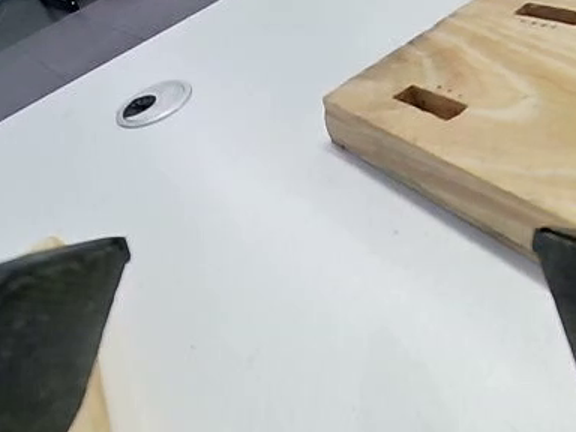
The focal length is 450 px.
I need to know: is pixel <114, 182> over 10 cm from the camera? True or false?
True
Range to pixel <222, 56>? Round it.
Looks like 39 cm.
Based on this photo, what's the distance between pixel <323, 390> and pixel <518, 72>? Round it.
They're about 17 cm apart.
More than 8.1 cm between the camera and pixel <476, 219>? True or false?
True
